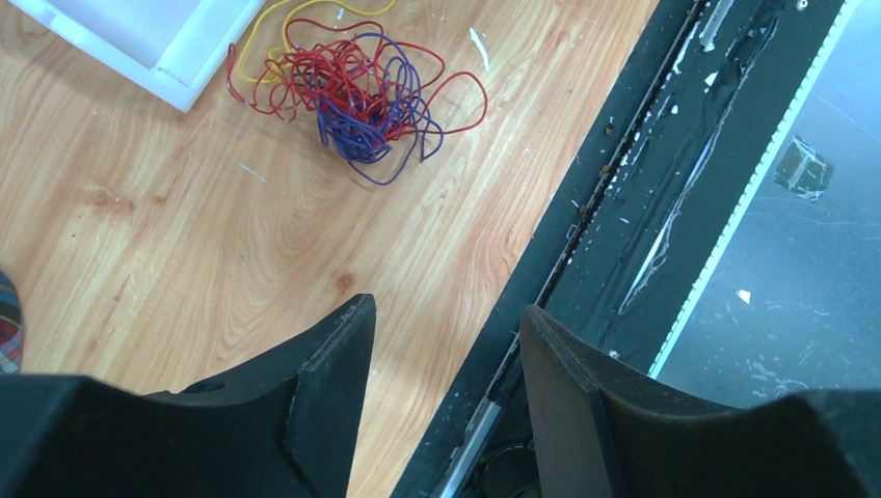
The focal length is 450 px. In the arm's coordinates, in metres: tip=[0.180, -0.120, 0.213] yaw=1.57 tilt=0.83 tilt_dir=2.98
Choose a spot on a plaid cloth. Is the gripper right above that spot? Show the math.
Plaid cloth: pixel (10, 305)
Spot straight below the gripper: (406, 262)
Error right in the image ≈ -0.264 m
Error up in the image ≈ -0.028 m
Image right, in the arm's axes = (cos(yaw), sin(yaw)) = (cos(1.57), sin(1.57)) = (0.001, 1.000)
Image up, in the arm's axes = (-sin(yaw), cos(yaw)) = (-1.000, 0.001)
Move = error right × image right + error up × image up = -0.264 × (0.001, 1.000) + (-0.028) × (-1.000, 0.001) = (0.028, -0.264) m
New position = tip + move = (0.180, -0.120) + (0.028, -0.264) = (0.208, -0.384) m
Length of the move = √(0.028² + (-0.264)²) = 0.265 m
Lined up (within 0.02 m)? 0.265 ≥ 0.02, so no
